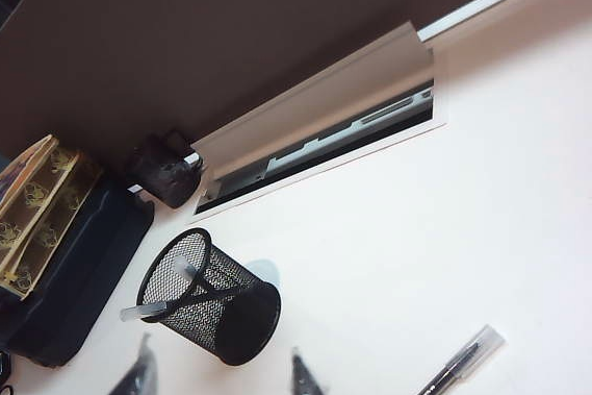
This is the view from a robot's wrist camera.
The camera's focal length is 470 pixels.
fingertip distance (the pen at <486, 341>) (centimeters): 25.0
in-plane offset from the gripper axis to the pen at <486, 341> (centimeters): 14.1 right / 15.4 down
